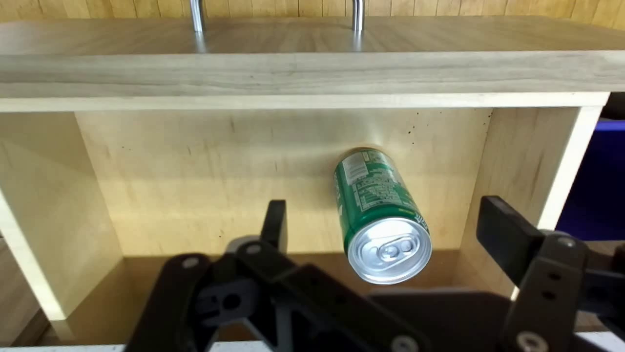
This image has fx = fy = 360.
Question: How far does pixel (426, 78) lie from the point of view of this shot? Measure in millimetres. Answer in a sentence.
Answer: It's about 178 millimetres away.

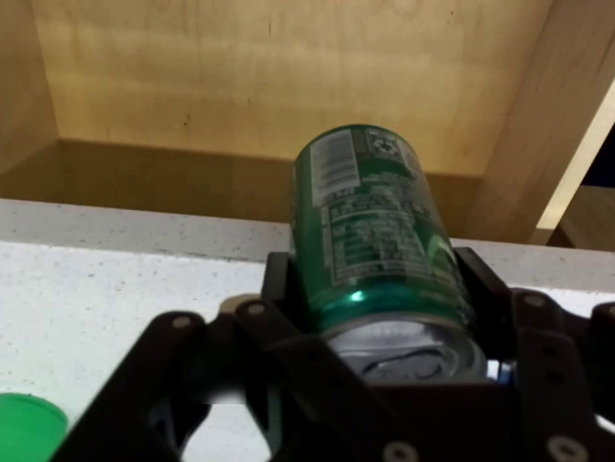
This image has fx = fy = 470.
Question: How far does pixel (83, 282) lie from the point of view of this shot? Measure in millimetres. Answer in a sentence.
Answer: It's about 241 millimetres away.

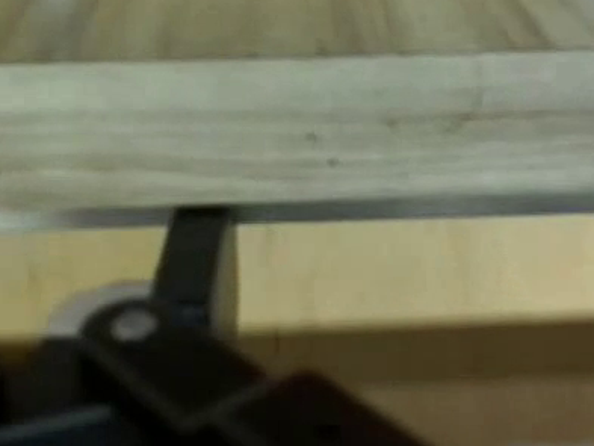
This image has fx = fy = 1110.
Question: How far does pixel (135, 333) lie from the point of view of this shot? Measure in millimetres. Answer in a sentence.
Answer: It's about 117 millimetres away.

